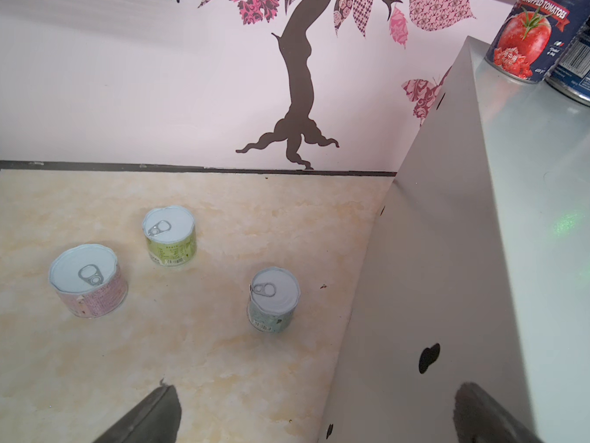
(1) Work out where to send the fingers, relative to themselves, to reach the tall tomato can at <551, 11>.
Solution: 25.1cm to the right, then 14.7cm up, then 30.4cm forward
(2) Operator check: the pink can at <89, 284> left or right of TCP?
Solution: left
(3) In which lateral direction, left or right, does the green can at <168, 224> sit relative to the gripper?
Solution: left
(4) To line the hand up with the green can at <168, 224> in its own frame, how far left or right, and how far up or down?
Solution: 22.2cm to the left, then 10.1cm down
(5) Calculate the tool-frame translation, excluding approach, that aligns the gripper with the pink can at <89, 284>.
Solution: 28.1cm to the left, then 13.0cm down
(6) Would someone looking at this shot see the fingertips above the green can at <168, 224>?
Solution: no
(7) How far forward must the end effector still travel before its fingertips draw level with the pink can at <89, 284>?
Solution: 24.8cm
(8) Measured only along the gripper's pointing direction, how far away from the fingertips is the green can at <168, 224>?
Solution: 35.8cm
